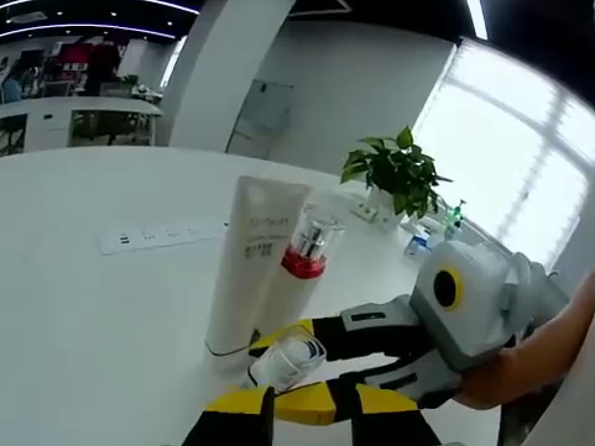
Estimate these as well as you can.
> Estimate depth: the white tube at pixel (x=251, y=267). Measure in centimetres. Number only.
17.0
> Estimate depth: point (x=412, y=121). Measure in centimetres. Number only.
220.7
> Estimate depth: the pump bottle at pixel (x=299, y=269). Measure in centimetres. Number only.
19.9
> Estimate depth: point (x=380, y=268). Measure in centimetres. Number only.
58.7
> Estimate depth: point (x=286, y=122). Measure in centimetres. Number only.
310.0
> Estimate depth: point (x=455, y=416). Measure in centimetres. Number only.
23.6
